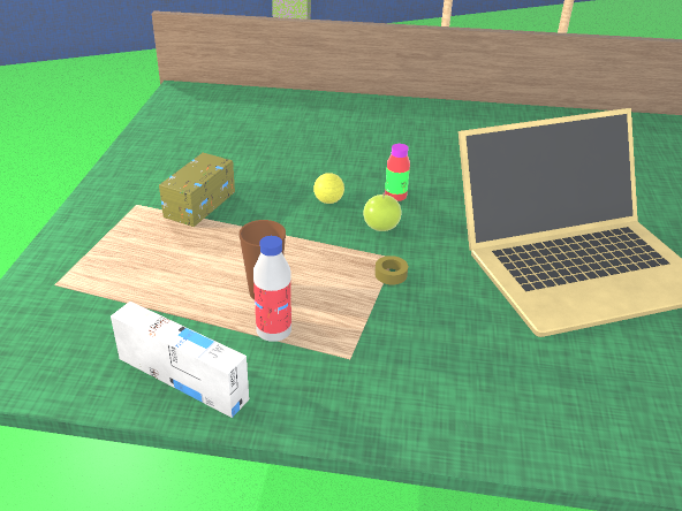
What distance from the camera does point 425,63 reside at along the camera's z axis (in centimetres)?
169.6

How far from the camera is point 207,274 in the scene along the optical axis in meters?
1.163

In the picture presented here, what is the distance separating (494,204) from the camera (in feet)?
4.017

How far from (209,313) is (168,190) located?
11.00 inches

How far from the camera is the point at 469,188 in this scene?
3.963 ft

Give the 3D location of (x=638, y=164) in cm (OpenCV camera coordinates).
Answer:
(60.5, -18.6, 150.4)

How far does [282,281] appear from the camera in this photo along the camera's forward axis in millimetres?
982

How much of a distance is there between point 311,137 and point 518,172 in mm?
507

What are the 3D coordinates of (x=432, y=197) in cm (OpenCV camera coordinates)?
(17.3, -11.0, 137.7)

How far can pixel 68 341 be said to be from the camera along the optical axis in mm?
1027

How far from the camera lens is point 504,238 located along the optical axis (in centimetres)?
123.8

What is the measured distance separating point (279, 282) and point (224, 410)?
185 mm

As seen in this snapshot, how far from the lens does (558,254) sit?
3.990 ft

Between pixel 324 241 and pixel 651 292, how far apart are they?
526mm

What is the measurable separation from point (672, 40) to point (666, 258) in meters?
0.638

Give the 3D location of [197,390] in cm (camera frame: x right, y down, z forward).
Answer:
(-18.8, 17.7, 93.3)

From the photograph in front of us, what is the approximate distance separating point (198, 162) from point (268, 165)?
0.185m

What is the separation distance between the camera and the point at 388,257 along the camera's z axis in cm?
118.4
